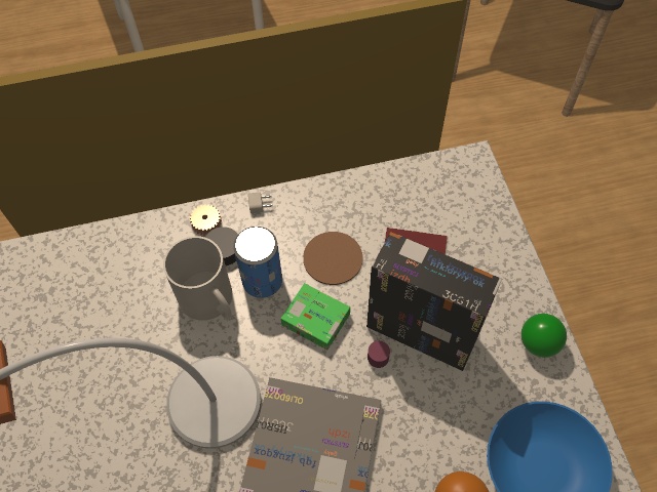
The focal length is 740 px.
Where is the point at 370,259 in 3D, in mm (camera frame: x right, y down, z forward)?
(69, 23, 1229)

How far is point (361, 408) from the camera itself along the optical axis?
108.6 centimetres

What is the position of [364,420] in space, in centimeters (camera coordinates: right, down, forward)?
(5.3, 25.4, 107.7)

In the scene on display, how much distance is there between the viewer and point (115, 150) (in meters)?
1.445

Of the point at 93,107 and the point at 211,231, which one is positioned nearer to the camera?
the point at 211,231

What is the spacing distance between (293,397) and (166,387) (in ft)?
0.639

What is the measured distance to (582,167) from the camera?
2239 mm

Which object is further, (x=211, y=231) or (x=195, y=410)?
(x=211, y=231)

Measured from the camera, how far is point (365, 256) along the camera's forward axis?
1232mm

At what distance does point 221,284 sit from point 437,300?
1.102ft

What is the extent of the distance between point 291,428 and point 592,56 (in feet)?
5.044

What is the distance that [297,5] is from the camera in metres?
2.596

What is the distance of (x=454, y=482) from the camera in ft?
3.239

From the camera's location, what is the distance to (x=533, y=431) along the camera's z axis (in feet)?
3.533

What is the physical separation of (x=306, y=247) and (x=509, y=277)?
33.6 centimetres

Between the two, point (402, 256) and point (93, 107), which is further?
point (93, 107)

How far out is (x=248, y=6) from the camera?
8.520 ft
